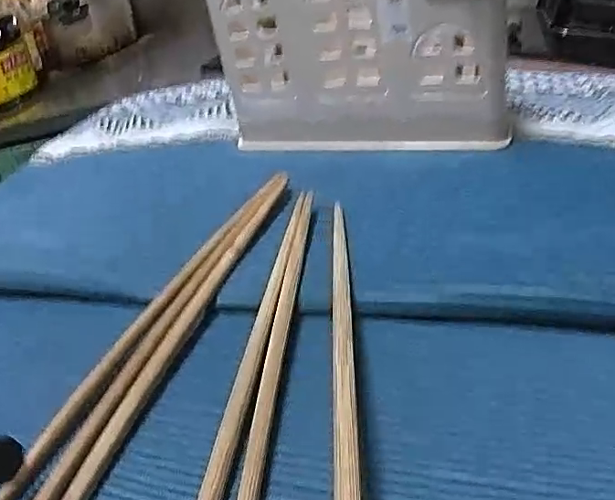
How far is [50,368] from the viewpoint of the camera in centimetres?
25.2

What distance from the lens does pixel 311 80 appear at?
1.187 feet

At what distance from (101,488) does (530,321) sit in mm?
183

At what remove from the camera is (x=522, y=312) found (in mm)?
217

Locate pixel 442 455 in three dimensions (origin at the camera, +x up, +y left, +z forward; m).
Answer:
(-0.067, -0.045, 0.173)

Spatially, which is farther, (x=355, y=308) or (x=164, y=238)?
(x=164, y=238)

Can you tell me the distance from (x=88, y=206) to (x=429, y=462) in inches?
12.25

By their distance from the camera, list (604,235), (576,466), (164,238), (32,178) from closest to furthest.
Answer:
1. (576,466)
2. (604,235)
3. (164,238)
4. (32,178)

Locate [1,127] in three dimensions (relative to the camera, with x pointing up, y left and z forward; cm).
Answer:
(24.9, 54.3, 89.6)

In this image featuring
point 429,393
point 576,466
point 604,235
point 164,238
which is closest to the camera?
point 576,466

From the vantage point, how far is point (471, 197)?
29.8 cm

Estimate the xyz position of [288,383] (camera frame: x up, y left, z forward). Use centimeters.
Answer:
(-5.1, 0.8, 21.4)

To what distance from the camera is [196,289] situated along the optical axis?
26.3 cm

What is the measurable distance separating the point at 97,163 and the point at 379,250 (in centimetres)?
30.5

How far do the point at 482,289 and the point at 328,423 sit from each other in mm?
86

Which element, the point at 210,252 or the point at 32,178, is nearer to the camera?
the point at 210,252

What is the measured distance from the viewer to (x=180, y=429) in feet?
0.671

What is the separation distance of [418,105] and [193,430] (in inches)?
9.64

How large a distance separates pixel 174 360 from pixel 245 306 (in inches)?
1.59

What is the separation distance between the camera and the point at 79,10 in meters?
1.032

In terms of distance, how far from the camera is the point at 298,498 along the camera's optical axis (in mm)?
169

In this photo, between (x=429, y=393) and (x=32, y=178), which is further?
(x=32, y=178)

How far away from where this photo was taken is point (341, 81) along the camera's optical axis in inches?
14.00
